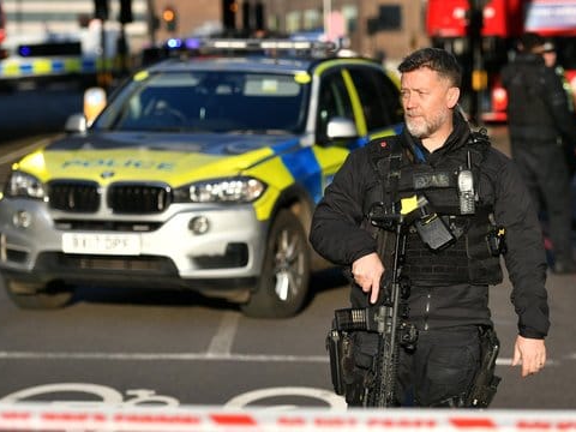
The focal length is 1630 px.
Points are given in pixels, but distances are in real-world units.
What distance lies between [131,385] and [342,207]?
3565mm

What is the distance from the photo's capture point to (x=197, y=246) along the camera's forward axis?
32.0 ft

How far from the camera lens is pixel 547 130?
39.8 feet

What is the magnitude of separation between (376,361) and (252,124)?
251 inches

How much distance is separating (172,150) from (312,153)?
1064mm

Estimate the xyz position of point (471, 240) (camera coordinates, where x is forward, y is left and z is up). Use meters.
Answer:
(4.84, -0.54, -0.07)

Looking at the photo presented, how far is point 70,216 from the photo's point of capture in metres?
9.91

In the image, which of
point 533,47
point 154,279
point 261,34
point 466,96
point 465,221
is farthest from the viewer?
point 466,96

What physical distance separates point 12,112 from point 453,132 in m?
51.4

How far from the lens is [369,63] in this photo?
1248cm

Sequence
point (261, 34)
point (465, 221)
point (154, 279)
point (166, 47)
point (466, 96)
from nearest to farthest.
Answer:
point (465, 221)
point (154, 279)
point (166, 47)
point (261, 34)
point (466, 96)

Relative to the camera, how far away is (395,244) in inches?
190

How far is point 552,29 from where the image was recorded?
35.4 m

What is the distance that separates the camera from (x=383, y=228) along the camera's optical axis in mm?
4831

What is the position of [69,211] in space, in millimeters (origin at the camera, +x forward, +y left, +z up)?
(9920, 1329, 26)

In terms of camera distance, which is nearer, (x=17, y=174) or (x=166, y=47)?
(x=17, y=174)

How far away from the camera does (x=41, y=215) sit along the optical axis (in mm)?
10007

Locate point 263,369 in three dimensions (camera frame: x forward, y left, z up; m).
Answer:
(8.68, 0.13, -0.81)

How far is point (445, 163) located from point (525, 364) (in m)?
0.63

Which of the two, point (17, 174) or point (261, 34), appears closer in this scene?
point (17, 174)

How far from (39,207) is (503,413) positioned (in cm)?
715

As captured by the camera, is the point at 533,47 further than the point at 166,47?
No

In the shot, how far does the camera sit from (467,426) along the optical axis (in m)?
3.11
